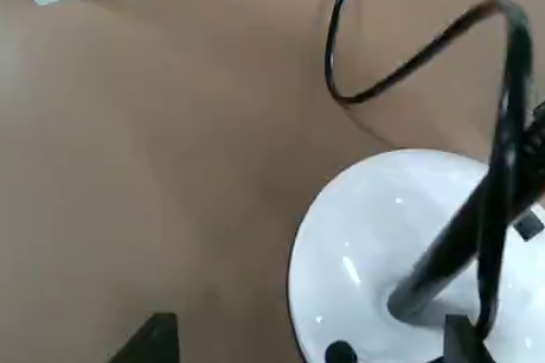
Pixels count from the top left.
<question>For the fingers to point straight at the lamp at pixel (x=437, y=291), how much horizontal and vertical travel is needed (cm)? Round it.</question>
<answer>right: 4 / up: 1</answer>
